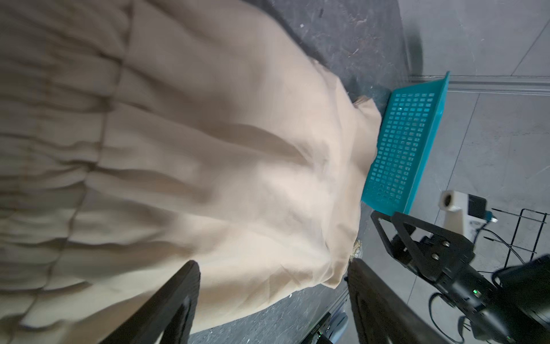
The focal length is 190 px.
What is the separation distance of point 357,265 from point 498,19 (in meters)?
0.59

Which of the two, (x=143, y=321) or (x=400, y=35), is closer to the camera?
(x=143, y=321)

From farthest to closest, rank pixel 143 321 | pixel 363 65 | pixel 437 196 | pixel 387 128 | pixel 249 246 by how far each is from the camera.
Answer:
pixel 437 196 → pixel 387 128 → pixel 363 65 → pixel 249 246 → pixel 143 321

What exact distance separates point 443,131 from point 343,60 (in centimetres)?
59.2

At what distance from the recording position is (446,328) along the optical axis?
1.906 feet

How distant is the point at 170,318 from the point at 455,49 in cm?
72.7

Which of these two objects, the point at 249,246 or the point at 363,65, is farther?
the point at 363,65

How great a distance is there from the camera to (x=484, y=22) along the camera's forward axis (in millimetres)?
395

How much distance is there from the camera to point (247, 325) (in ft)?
0.85

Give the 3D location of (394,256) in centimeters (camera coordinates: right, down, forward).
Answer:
(21.5, 15.5, 34.5)

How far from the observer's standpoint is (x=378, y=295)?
0.228 ft

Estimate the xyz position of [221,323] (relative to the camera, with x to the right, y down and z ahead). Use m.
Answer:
(-0.043, 0.122, 0.158)

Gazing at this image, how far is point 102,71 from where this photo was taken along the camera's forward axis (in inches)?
3.65

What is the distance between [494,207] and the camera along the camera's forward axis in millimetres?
549

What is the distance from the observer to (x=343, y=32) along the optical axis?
0.25 metres

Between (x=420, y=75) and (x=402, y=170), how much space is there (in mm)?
408

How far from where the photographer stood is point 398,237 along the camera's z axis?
13.73 inches
